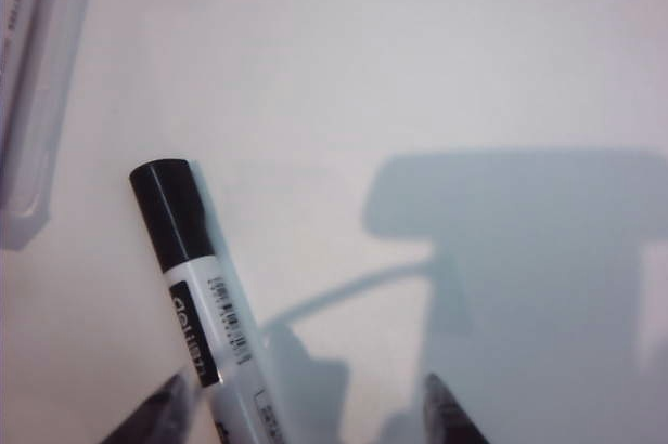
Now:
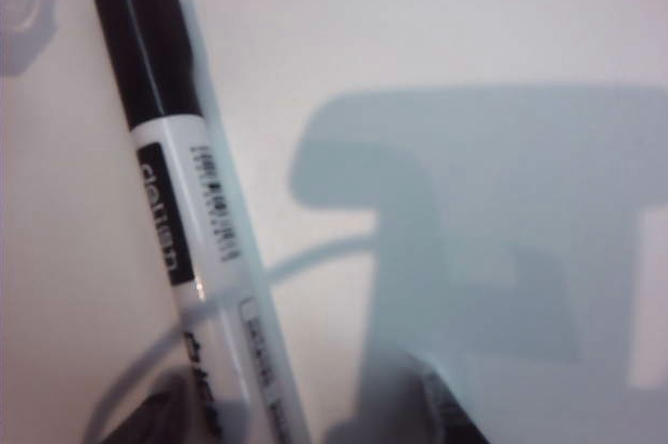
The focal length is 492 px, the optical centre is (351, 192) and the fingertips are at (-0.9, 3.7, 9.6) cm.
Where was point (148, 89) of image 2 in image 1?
[175, 241]
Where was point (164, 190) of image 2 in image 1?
[191, 315]
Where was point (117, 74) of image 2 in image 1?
[151, 233]
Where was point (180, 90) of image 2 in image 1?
[198, 238]
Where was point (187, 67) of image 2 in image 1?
[201, 220]
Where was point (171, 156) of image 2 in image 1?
[195, 288]
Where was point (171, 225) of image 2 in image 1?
[198, 341]
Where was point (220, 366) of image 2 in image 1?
out of view
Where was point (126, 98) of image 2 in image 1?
[158, 251]
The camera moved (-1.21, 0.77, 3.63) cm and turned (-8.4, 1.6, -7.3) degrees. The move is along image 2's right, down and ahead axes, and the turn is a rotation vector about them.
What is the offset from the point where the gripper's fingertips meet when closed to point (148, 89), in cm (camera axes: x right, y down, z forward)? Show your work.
Match in image 1: (175, 241)
Lens distortion: small
Corrected for the turn = (175, 241) rotated by (8.4, -1.6, 7.3) degrees = (159, 145)
Parallax in y = 145 - 89 = 56 px
Pixels from centre = 145 - 192 = -47 px
Depth = (focal length × move down - pixels from centre × move ahead) / parallax = (492 × 0.77 - (-47) × 3.63) / 56 = (378.84 - (-170.61)) / 56 = 549.45 / 56 = 9.8 cm
Right of the camera = (x - centre x) × depth / focal length = (148 - 351) × 9.8 / 492 = -4.0 cm
Down from the camera = (y - centre y) × depth / focal length = (89 - 192) × 9.8 / 492 = -2.1 cm
From the fingertips = (right, down, depth) - fingertips = (-4.0, -2.1, 9.8) - (-0.9, 3.7, 9.6) = (-3.1, -5.8, 0.2) cm
If I closed now, would that point be between the fingertips? no
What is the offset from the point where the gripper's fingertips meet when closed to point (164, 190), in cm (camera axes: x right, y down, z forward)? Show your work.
Match in image 1: (191, 315)
Lens distortion: small
Corrected for the turn = (191, 315) rotated by (8.4, -1.6, 7.3) degrees = (170, 220)
Parallax in y = 220 - 190 = 30 px
Pixels from centre = 220 - 192 = 28 px
Depth = (focal length × move down - pixels from centre × move ahead) / parallax = (492 × 0.77 - 28 × 3.63) / 30 = (378.84 - 101.64) / 30 = 277.2 / 30 = 9.2 cm
Right of the camera = (x - centre x) × depth / focal length = (164 - 351) × 9.2 / 492 = -3.5 cm
Down from the camera = (y - centre y) × depth / focal length = (190 - 192) × 9.2 / 492 = 0.0 cm
From the fingertips = (right, down, depth) - fingertips = (-3.5, 0.0, 9.2) - (-0.9, 3.7, 9.6) = (-2.6, -3.7, -0.4) cm
If I closed now, would that point be between the fingertips? no
